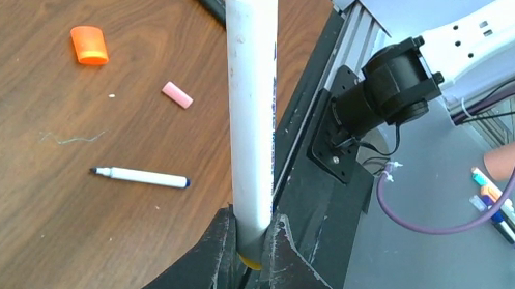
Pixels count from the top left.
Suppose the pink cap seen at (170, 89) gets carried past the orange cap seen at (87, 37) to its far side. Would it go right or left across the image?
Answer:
Left
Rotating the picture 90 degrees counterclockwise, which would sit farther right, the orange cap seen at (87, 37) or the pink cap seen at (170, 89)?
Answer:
The pink cap
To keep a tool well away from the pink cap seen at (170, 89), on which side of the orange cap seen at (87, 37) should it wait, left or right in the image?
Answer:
Left
